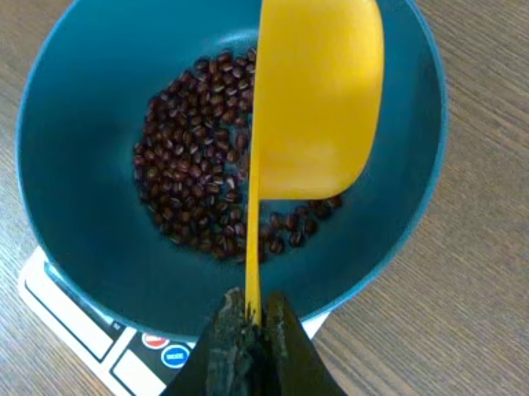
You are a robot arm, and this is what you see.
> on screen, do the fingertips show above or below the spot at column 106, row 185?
Below.
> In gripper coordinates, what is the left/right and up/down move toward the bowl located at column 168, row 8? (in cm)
4.6 cm left and 4.2 cm up.
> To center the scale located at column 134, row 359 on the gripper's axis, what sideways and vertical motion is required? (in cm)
6.7 cm left and 12.8 cm down.
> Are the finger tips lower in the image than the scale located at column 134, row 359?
No.
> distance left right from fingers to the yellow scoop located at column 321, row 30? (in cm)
1.5 cm right.
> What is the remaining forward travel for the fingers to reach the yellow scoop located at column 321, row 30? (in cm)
~4.1 cm.
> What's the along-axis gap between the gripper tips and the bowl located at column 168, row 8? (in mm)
~156 mm.
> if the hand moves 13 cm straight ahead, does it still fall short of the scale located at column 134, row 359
No.
